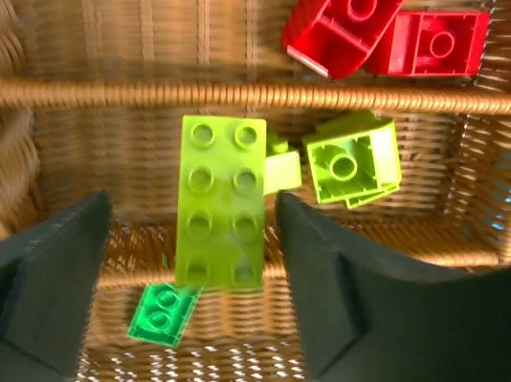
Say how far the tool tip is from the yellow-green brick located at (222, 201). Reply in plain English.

Close to 2.1 cm.

